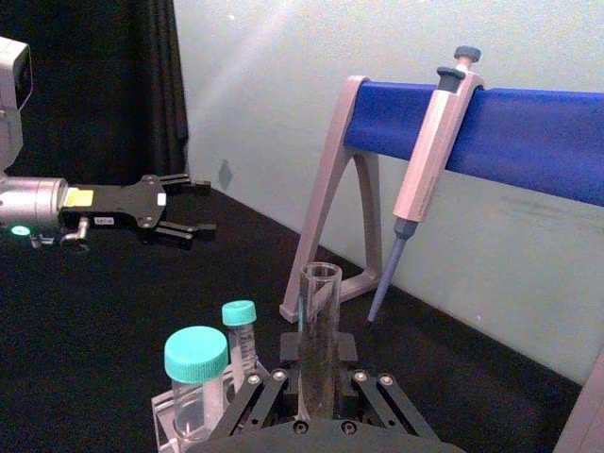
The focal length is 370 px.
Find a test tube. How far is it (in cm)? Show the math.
Pixel: (322, 337)
Edge pixels: (300, 340), (337, 341)
Size in the image = √((337 - 300)² + (341 - 340)²) = 37 px
Physical size ≈ 1.4 cm
Distance from the camera = focal length × physical size / size in the image = 370 × 1.4 / 37 = 14.0 cm
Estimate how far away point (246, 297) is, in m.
0.49
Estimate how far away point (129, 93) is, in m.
0.93
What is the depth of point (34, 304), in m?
0.45
